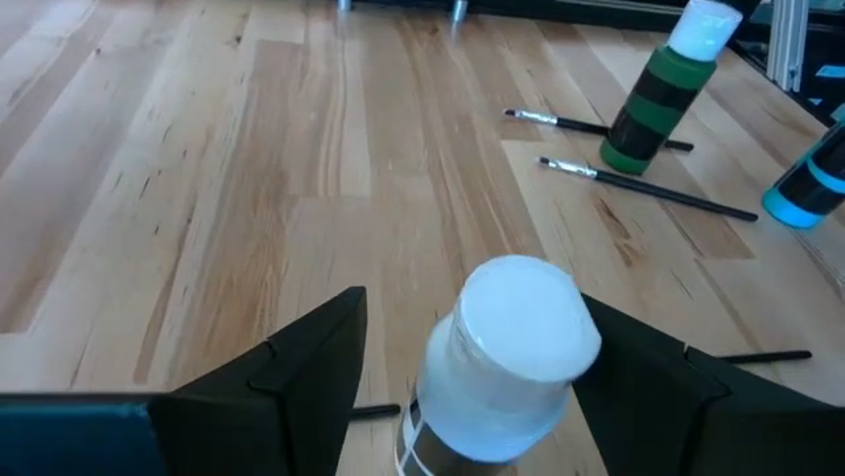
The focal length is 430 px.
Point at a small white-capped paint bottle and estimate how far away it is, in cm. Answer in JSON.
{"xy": [515, 343], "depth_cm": 7.5}
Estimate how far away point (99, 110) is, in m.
0.245
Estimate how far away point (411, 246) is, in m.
0.214
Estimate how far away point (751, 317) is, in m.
0.216
